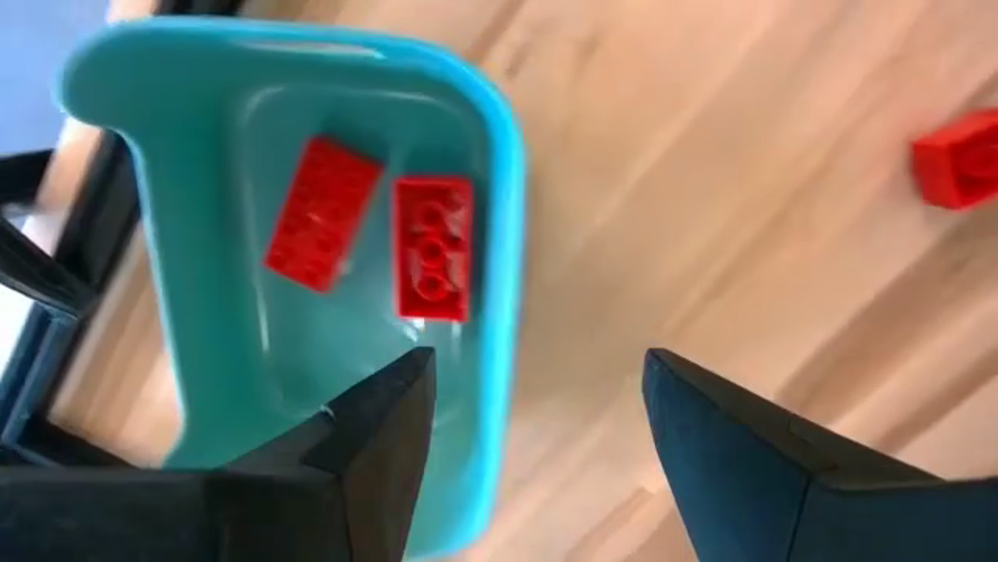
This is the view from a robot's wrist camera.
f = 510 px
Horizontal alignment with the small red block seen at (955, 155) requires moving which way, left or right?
Relative to the gripper, the small red block seen at (955, 155) is on the right.
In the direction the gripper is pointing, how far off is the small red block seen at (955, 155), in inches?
For the fingertips to be even with the small red block seen at (955, 155), the arm must advance 4.8 inches.
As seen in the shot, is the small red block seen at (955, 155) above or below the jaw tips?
In the shot, the small red block seen at (955, 155) is above the jaw tips.
